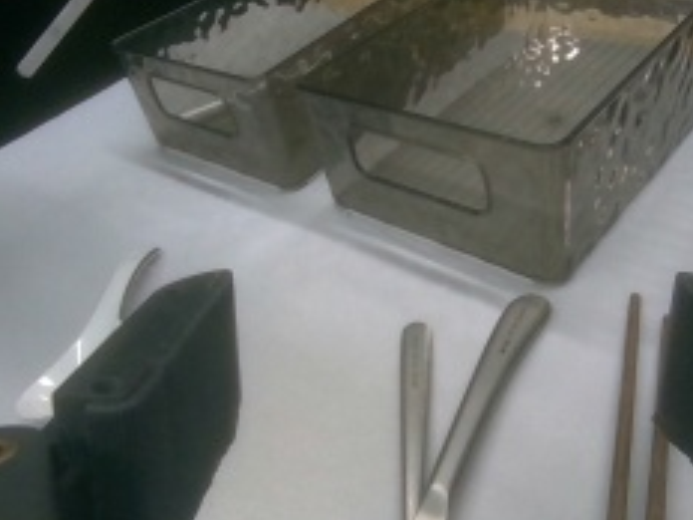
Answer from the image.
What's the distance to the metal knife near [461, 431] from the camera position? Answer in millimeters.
About 239 millimeters
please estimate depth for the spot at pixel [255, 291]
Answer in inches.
About 13.4 inches
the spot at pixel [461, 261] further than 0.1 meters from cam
Yes
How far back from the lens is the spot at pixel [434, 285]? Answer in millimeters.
About 312 millimeters
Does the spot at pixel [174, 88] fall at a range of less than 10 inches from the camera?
No
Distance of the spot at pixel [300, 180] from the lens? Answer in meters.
About 0.402 meters
